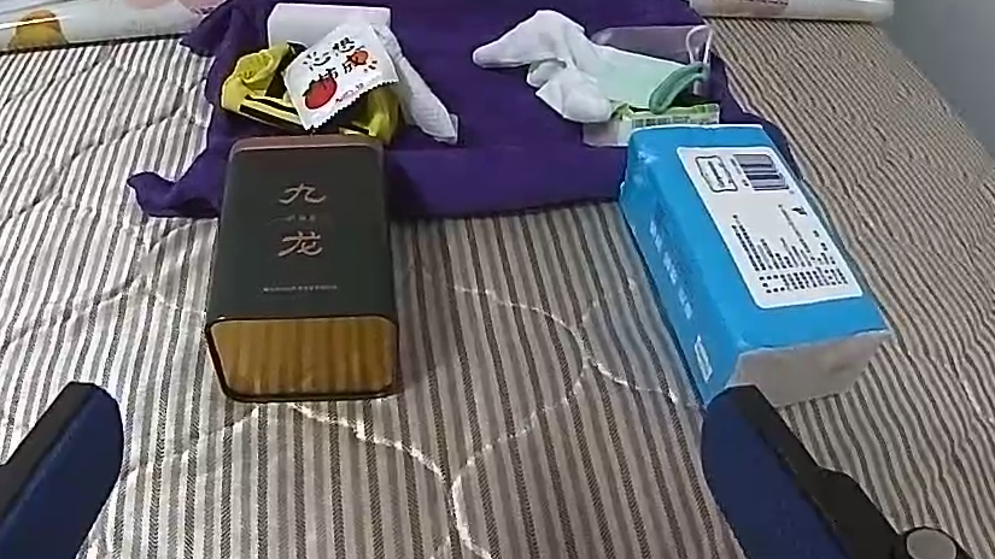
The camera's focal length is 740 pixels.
Query: If an editor dragged the two together until they overlapped, respecting occlusion by depth, which of the white sock at x=552, y=60 or the blue tissue pack would get covered? Answer in JSON.
Result: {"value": "the white sock"}
Query: Compared with the white sock at x=552, y=60, which side edge of the frame is the blue tissue pack closer to, left or right? Answer in JSON.
Result: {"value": "right"}
Query: Would a camera move just long enough to touch the blue tissue pack be too short to touch the white sock at x=552, y=60? Answer in JSON.
Result: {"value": "yes"}
Query: After releasing the white sock at x=552, y=60, which way in the camera image should the wrist move to get to the blue tissue pack, right or left? Answer in JSON.
Result: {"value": "right"}
Query: Turn the image upside down: which of the white sock at x=552, y=60 or the blue tissue pack would now appear higher? Answer in JSON.
Result: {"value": "the blue tissue pack"}
